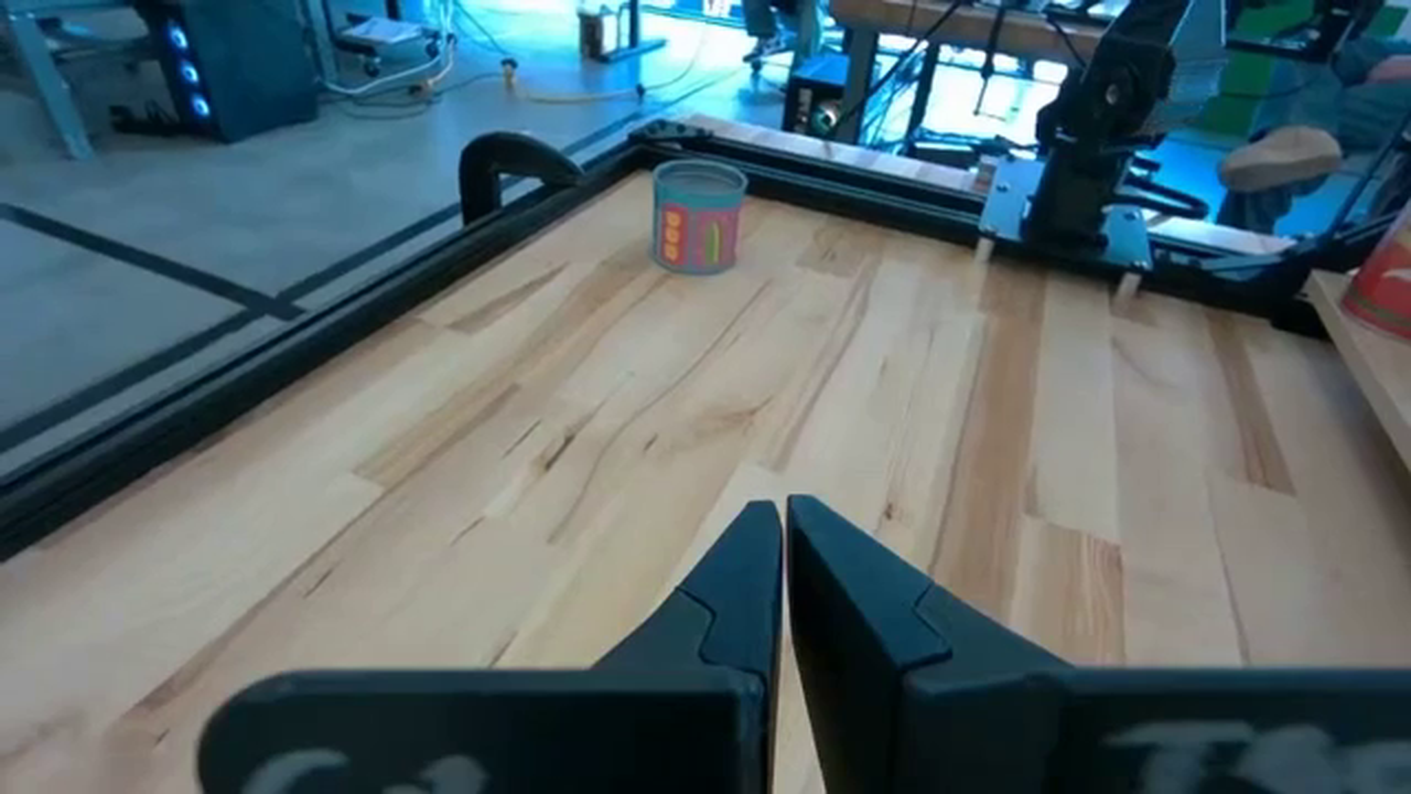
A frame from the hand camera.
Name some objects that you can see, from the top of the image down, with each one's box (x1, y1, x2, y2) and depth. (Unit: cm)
black computer tower: [137, 0, 317, 141]; 280.3 cm
black computer tower: [780, 53, 849, 137]; 249.6 cm
blue tin can: [653, 161, 747, 276]; 47.2 cm

